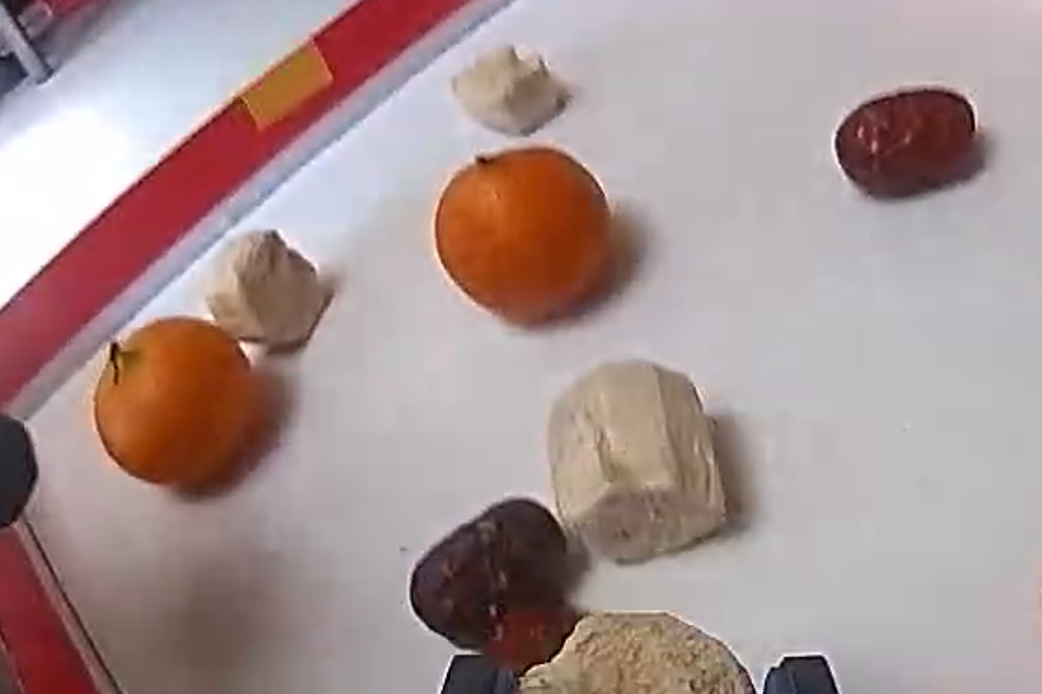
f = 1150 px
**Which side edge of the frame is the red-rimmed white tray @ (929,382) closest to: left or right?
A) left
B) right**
B

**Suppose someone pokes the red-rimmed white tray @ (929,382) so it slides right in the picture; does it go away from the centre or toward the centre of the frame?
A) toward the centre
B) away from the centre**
B

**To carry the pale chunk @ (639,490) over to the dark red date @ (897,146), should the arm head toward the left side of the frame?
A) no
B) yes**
A

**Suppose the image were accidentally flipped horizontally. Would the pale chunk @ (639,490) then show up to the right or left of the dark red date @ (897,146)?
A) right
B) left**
A

